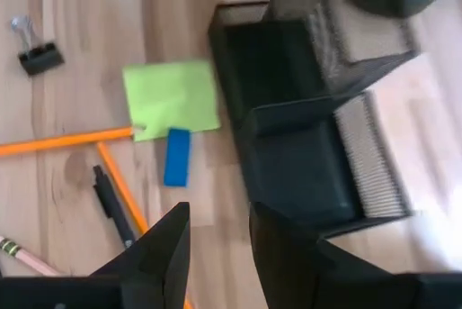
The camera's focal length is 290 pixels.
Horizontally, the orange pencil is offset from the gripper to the left.
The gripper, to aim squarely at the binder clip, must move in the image up.
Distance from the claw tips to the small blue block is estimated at 14.1 cm.
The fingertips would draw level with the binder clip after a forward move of 16.6 cm.
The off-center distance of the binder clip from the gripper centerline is 14.5 cm left.
